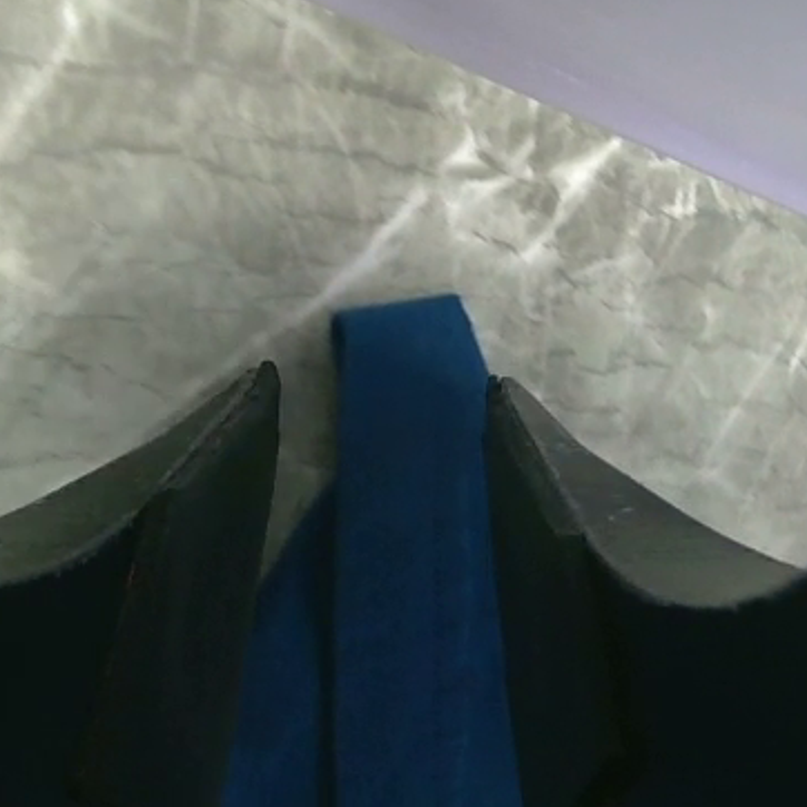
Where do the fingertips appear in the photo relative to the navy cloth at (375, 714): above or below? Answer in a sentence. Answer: In the photo, the fingertips are above the navy cloth at (375, 714).
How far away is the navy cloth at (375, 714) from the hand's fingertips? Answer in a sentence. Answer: The distance separating the navy cloth from the fingertips is 57mm.
